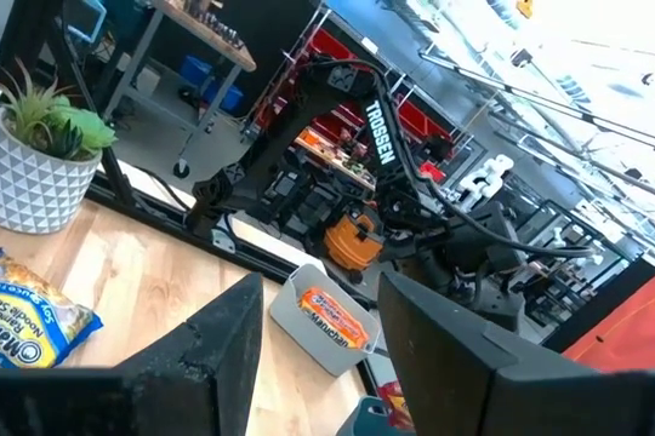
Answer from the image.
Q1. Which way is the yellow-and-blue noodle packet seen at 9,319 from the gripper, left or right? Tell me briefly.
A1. Left!

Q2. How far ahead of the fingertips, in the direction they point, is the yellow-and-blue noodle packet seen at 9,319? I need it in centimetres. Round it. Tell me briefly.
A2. Still 22 centimetres.

